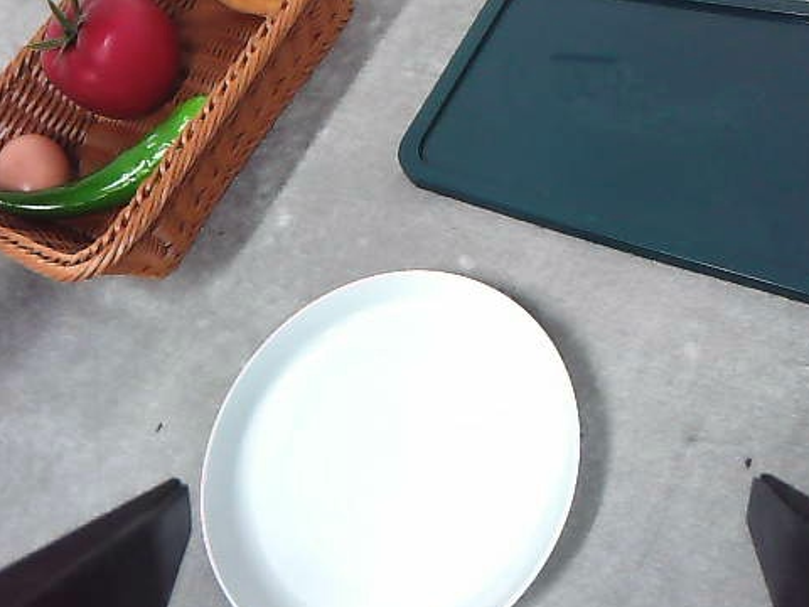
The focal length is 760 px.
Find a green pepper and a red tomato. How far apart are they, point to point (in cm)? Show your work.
Green pepper: at (93, 181), depth: about 45.4 cm
Red tomato: at (112, 48), depth: about 47.3 cm
Offset in the image plane: about 8.6 cm
Depth offset = 47.3 - 45.4 = 1.9 cm
Total distance = sqrt(offset in the image plane^2 + depth offset^2) = sqrt(8.6^2 + 1.9^2) = 8.8 cm
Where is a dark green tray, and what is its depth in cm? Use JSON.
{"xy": [701, 127], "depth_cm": 38.8}
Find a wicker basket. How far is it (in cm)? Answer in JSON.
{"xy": [262, 76], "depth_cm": 45.4}
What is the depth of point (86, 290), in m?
0.476
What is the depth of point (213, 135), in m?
0.423
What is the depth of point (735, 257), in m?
0.350
